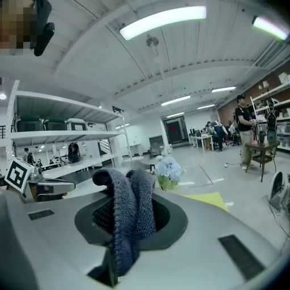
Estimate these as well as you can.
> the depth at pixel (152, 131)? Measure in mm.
5292
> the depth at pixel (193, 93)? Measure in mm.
3543
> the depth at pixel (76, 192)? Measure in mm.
869
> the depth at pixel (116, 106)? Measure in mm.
2878
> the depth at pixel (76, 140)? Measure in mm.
1244
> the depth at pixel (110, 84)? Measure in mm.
2015
